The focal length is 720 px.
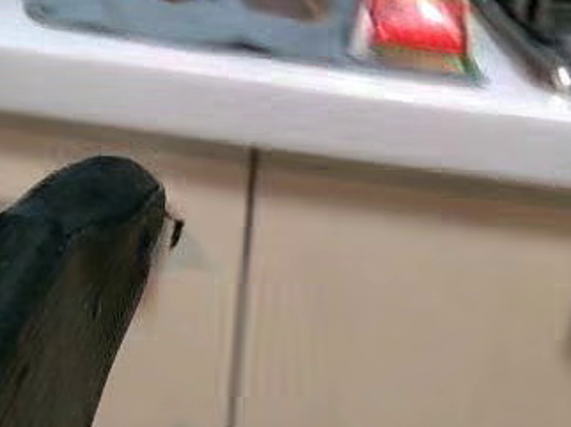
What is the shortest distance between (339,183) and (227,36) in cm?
10.4

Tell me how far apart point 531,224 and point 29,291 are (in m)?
0.34

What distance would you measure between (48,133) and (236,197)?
103mm

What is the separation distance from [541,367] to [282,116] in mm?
210

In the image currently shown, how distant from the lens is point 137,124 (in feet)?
1.18

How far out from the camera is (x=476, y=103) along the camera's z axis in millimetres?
347

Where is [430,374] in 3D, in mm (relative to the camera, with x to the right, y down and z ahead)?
(84, 93, 425)

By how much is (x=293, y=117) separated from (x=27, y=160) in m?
0.15

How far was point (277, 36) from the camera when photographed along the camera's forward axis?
40.7cm

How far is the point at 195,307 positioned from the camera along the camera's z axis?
0.42 meters

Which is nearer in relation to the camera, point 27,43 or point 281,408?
point 27,43

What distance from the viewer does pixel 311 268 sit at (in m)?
0.40

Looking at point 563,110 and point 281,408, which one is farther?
point 281,408

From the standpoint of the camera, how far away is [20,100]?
0.36m

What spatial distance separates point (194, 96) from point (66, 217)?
0.926ft

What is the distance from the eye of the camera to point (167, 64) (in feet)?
1.16

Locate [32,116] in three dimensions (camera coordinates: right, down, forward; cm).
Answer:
(-12.7, -5.0, 36.7)

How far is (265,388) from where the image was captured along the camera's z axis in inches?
17.45

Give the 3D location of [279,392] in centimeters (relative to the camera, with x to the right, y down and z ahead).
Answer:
(-0.3, 10.5, 44.3)

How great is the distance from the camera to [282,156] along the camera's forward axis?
0.37 meters
